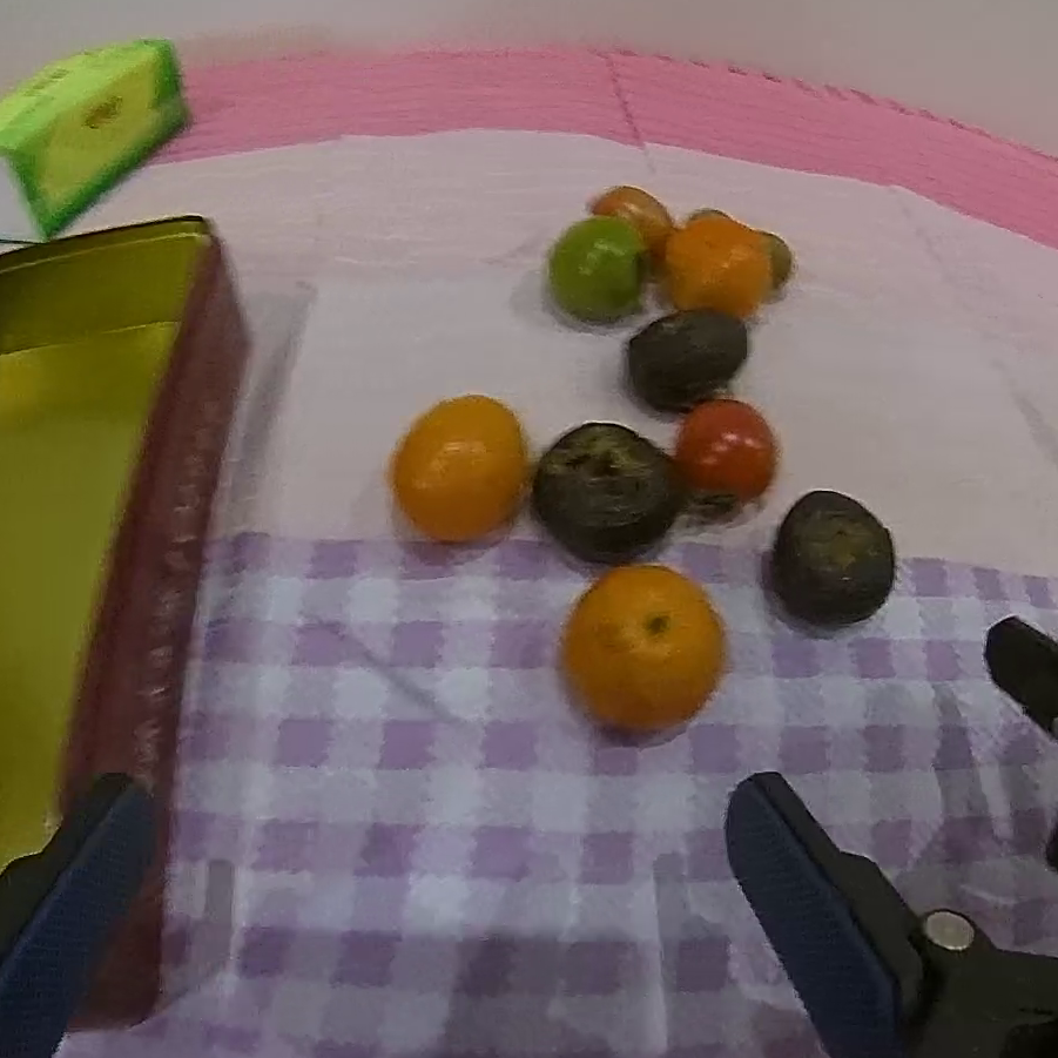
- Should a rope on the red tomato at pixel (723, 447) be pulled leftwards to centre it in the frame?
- yes
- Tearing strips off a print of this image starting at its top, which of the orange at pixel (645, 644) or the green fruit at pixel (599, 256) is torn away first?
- the green fruit
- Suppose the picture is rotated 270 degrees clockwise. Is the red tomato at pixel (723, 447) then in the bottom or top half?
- top
